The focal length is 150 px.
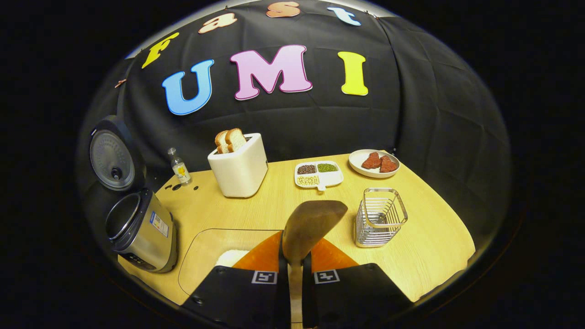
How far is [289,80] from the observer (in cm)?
55.5

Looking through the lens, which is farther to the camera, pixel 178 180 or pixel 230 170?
pixel 178 180

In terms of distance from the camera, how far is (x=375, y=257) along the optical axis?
197 millimetres

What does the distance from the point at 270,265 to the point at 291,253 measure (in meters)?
0.02

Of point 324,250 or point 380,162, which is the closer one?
point 324,250

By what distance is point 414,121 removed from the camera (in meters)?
0.61

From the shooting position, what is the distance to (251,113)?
606 millimetres

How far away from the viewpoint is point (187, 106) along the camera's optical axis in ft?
1.70

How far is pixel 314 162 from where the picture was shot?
0.56 metres

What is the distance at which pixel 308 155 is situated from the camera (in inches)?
29.45

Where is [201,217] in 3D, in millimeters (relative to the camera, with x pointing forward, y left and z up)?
(359, 278, -170)

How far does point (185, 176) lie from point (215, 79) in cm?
52.1

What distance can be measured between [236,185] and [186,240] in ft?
0.82

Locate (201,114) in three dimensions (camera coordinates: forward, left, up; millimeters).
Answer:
(561, 441, 295)

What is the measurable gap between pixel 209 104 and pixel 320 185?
2.065ft

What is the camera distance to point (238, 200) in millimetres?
426

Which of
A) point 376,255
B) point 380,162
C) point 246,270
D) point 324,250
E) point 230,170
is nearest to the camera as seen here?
point 246,270

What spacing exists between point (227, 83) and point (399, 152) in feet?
3.56

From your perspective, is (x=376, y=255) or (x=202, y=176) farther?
(x=202, y=176)

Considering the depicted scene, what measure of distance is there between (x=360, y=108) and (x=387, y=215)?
0.63 meters

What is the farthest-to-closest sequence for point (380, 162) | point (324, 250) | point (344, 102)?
1. point (344, 102)
2. point (380, 162)
3. point (324, 250)

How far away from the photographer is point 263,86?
21.78 inches

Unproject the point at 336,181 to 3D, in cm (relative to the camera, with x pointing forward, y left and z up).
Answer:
(43.9, -13.2, -4.6)
